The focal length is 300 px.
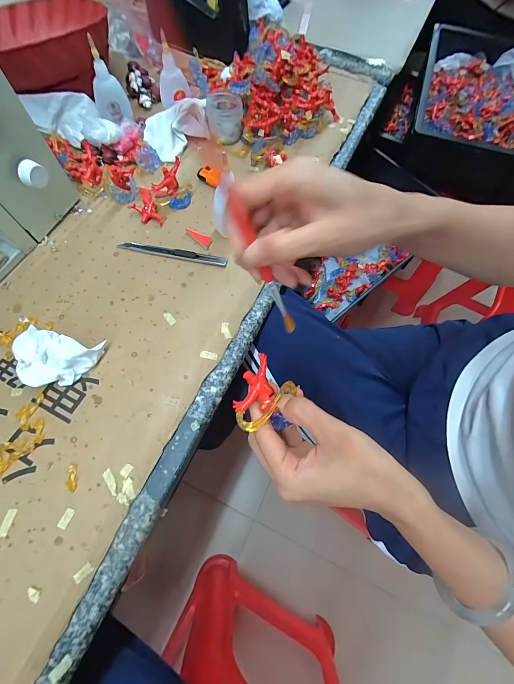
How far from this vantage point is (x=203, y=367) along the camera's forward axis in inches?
12.66

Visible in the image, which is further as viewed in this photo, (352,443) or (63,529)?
(63,529)

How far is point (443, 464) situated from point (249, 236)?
339 mm

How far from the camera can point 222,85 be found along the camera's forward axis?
46.8 cm

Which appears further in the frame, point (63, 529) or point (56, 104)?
point (56, 104)

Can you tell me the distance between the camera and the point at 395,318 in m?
1.230

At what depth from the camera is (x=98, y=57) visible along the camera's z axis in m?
0.398

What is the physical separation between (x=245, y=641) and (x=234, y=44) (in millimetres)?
1342

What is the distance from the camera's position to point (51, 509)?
0.265 meters

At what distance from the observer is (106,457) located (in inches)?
11.09

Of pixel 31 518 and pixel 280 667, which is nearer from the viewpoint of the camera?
pixel 31 518

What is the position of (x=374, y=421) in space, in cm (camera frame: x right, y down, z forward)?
(14.7, 10.0, 37.0)

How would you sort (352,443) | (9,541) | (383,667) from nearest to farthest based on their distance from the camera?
(352,443) < (9,541) < (383,667)

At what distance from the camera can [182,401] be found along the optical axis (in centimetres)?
30.7

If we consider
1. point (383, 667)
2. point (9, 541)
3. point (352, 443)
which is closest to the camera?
point (352, 443)

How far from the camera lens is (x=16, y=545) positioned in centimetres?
25.4

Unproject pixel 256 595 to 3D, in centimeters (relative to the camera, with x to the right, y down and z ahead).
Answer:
(-0.1, 64.3, 75.0)

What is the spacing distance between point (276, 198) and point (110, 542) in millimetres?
311

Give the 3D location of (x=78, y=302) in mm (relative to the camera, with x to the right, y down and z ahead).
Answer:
(-210, -47, 347)

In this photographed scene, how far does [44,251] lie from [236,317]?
262 mm

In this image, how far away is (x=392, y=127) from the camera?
0.766 meters

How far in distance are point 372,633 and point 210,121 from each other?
2.271m
